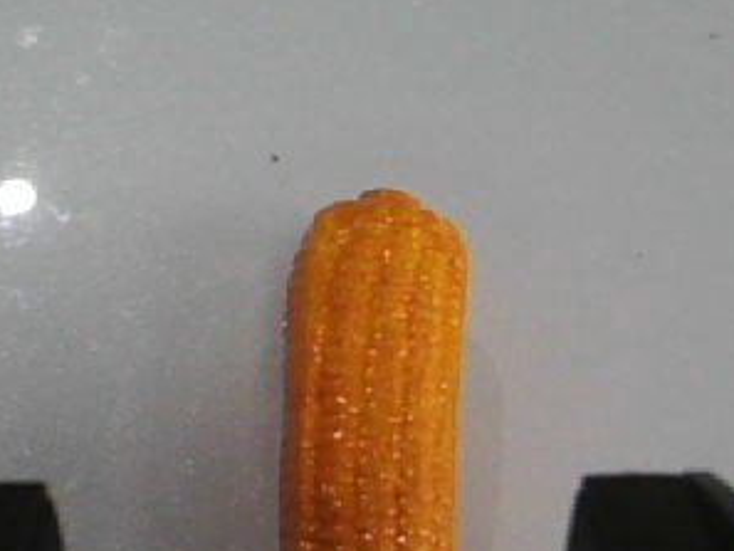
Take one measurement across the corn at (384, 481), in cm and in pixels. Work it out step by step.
Physical span: about 3.9 cm
Endpoints: (282, 477), (452, 485)
Apparent span = sqrt((452 - 282)^2 + (485 - 477)^2) = 170 px
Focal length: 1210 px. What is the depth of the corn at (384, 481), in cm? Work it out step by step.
Depth = focal length * physical span / apparent span = 1210 * 3.9 / 170 = 27.8 cm
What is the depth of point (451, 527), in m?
0.28
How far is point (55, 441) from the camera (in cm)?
31.9
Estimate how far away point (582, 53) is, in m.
0.38
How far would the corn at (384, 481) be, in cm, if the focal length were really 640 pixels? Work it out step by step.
Depth = focal length * physical span / apparent span = 640 * 3.9 / 170 = 14.7 cm
